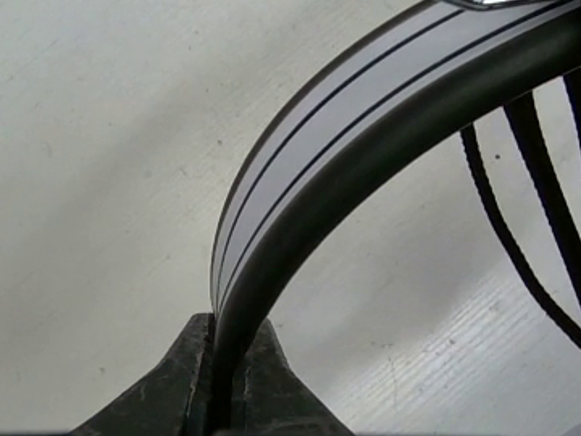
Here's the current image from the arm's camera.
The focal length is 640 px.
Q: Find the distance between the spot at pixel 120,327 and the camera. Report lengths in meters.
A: 0.321 m.
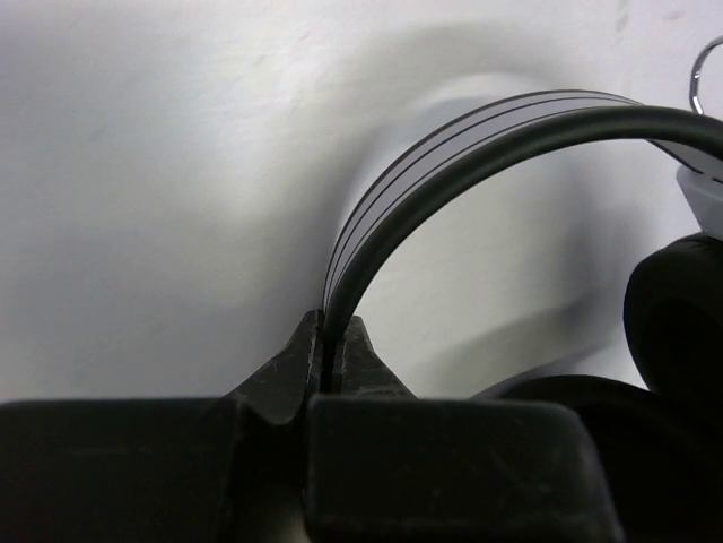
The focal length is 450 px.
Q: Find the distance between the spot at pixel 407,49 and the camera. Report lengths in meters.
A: 0.131 m.
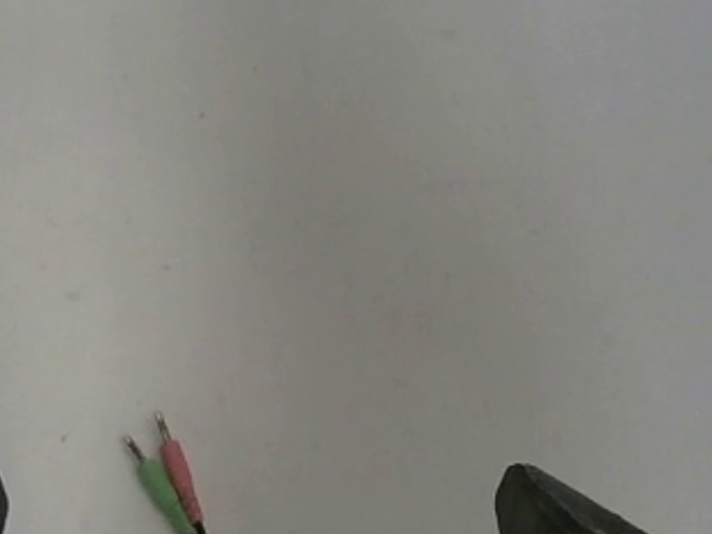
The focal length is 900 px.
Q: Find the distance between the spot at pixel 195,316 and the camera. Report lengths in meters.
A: 0.394 m.
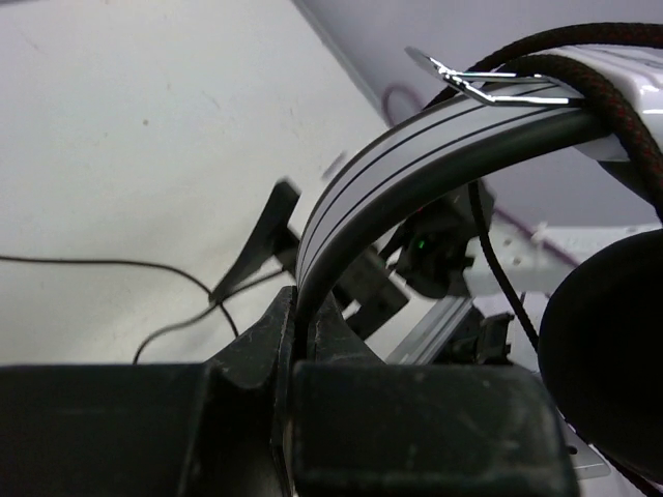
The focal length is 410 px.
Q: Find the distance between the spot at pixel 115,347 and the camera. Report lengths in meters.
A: 0.472 m.
